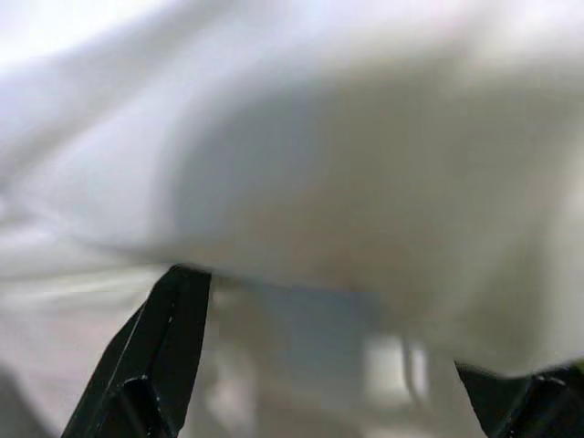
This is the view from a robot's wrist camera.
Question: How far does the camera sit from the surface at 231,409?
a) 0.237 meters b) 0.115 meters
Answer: b)

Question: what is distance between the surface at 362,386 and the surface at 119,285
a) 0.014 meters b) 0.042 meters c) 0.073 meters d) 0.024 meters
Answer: c)

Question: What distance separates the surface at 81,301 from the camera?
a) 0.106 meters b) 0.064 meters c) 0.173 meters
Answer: a)

